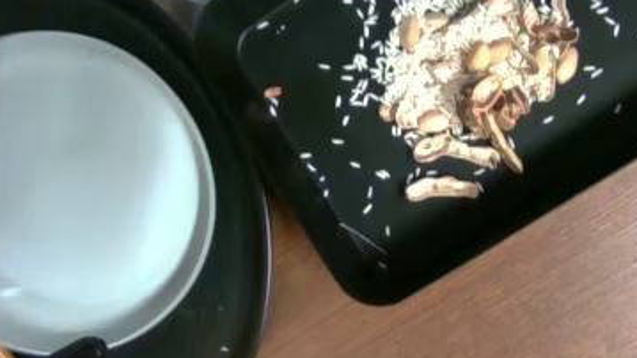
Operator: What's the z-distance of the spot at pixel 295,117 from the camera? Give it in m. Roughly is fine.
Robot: Approximately 0.34 metres.
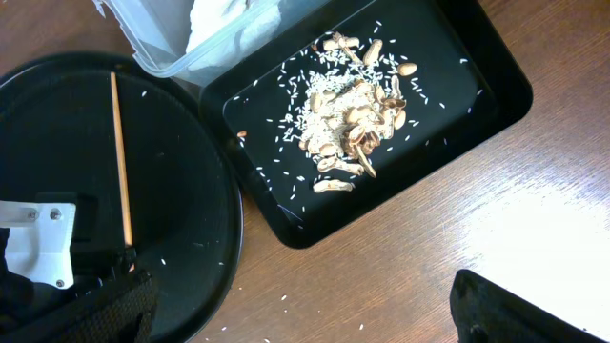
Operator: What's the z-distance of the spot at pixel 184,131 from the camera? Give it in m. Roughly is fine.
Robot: Approximately 0.34 metres.
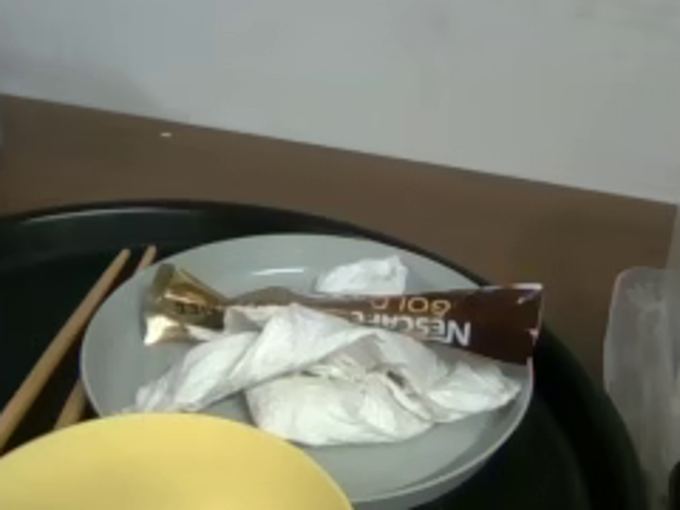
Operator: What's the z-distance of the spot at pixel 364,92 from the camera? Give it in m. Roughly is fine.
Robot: Approximately 0.62 metres.
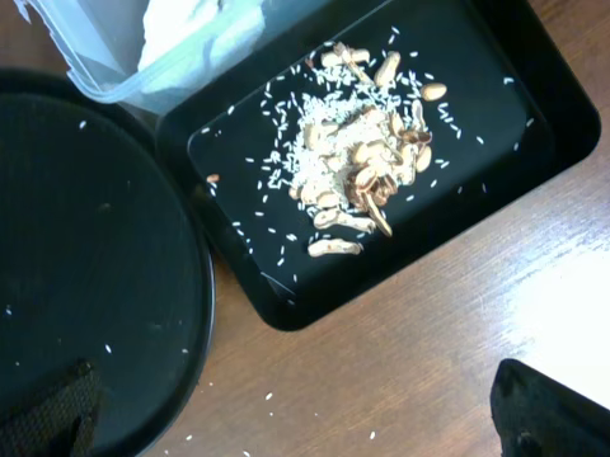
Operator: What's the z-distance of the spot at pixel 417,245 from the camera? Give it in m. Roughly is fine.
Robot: Approximately 0.32 metres.
